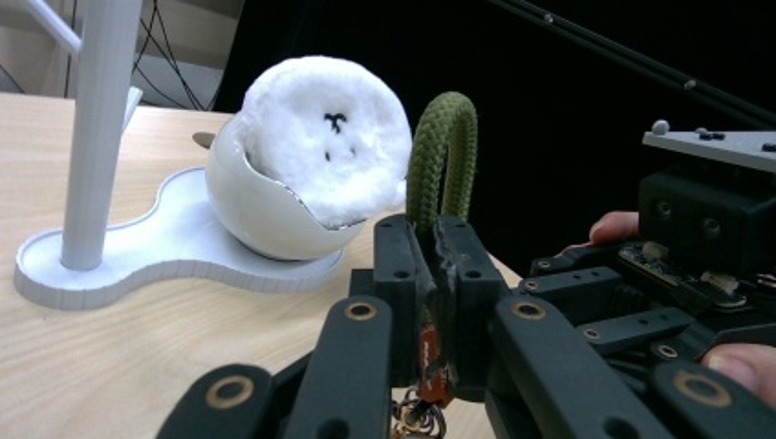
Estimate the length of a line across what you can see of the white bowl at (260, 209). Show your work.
Physical size ≈ 11.0 cm
Edge pixels: (209, 153), (329, 253)
Size in pixels = √((329 − 209)² + (253 − 153)²) = 156 px
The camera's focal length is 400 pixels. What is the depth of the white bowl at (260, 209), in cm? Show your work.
Depth = focal length × physical size ÷ size in pixels = 400 × 11.0 ÷ 156 = 28.2 cm
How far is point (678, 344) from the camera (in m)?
0.129
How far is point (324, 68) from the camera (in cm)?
28.6
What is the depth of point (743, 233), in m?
0.137
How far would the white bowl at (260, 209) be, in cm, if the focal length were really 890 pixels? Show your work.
Depth = focal length × physical size ÷ size in pixels = 890 × 11.0 ÷ 156 = 62.8 cm
